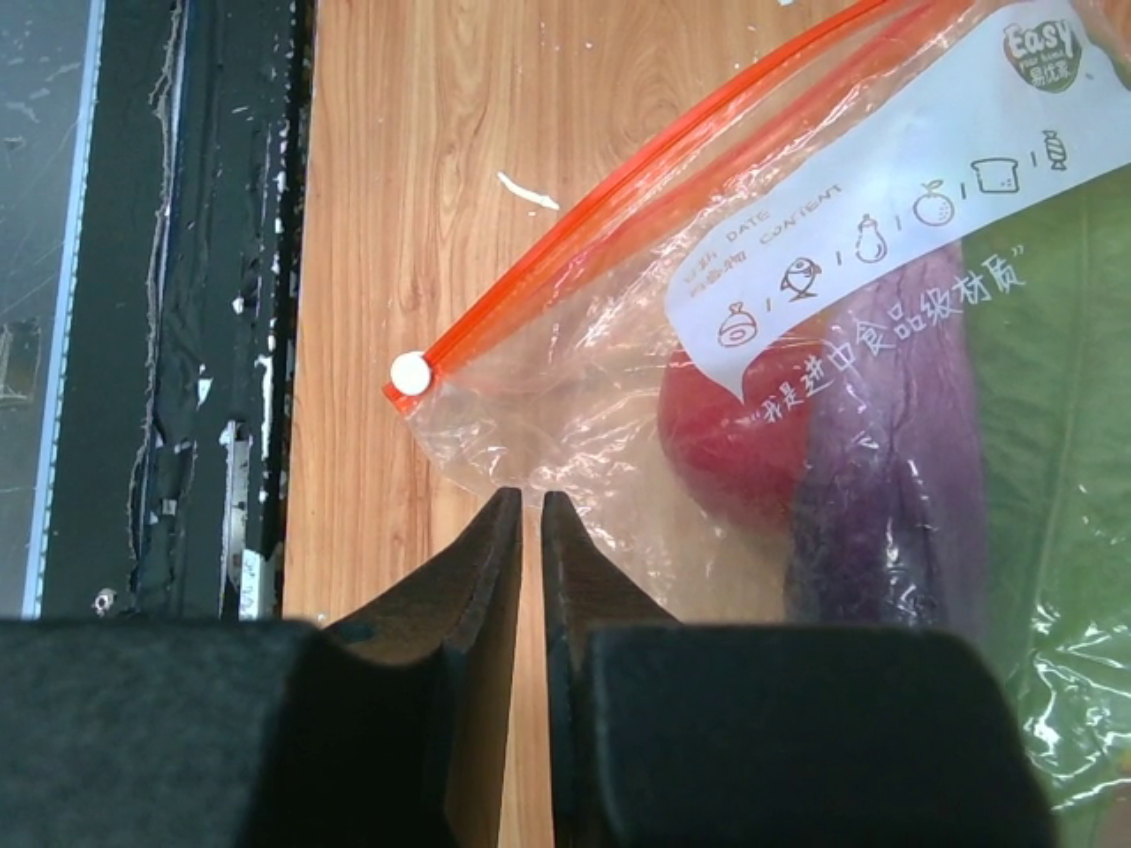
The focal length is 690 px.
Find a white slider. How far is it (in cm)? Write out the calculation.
Pixel: (410, 371)
Endpoints: (404, 353), (418, 395)
Span in pixels = √((418 − 404)² + (395 − 353)²) = 44 px
Real span ≈ 1.7 cm
Depth = focal length × real span / span in pixels = 690 × 1.7 / 44 = 26.7 cm
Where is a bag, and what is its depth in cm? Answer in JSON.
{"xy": [831, 301], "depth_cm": 15.9}
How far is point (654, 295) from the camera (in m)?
0.210
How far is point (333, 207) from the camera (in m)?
0.322
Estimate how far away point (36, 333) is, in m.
0.350
